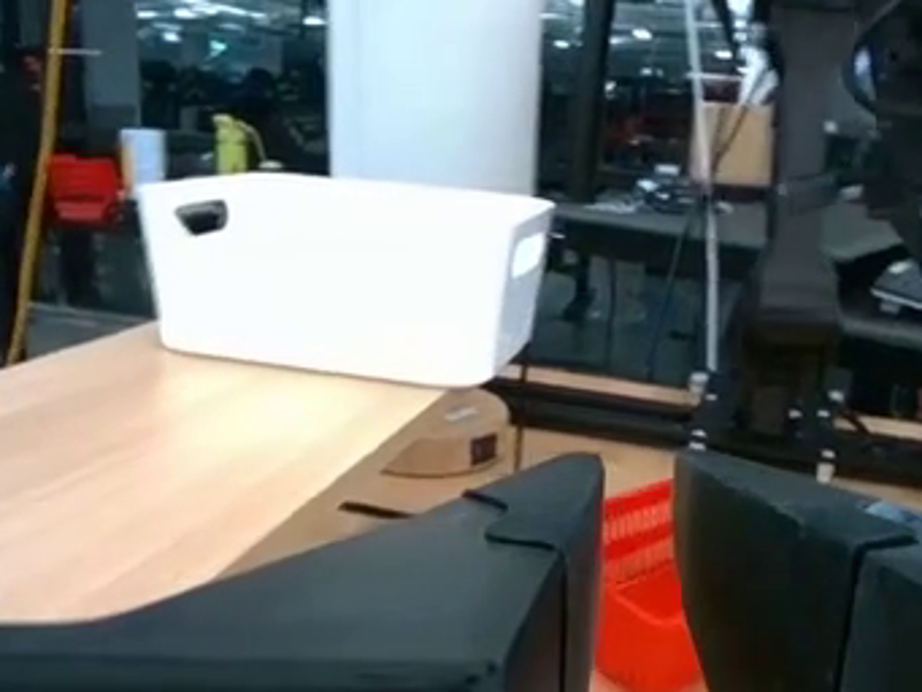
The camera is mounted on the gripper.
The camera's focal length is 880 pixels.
Tell me how much farther the gripper must advance to line up with the white basket at (350, 268). Measure in cm.
32.0

Work out how far left or right the white basket at (350, 268) is from the claw. Measure in cm.
left by 11.4

